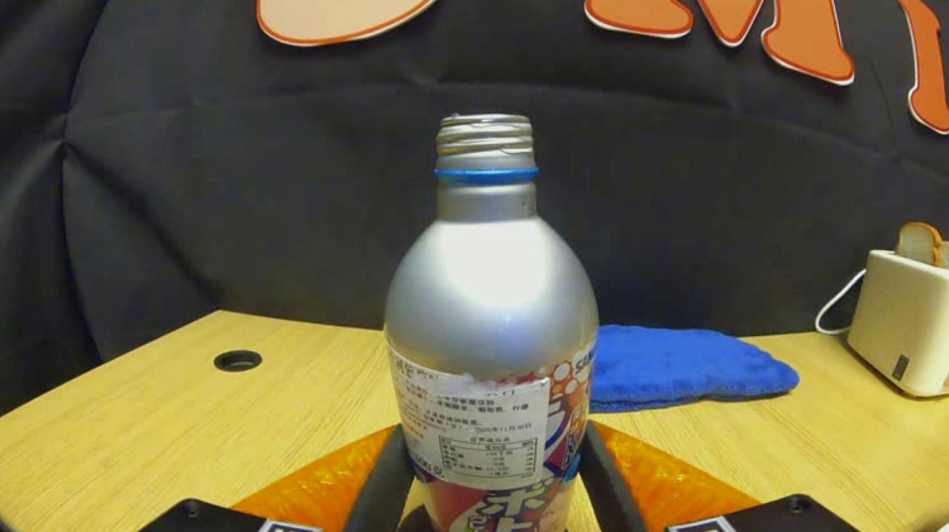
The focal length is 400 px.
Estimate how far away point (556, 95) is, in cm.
35.9
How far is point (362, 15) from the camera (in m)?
0.337
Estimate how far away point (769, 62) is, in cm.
32.6
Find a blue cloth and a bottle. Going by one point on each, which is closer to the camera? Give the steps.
Blue cloth: at (666, 367), depth ≈ 30.1 cm
Bottle: at (491, 297), depth ≈ 9.3 cm
Compare the depths: 9.3 < 30.1
Answer: bottle
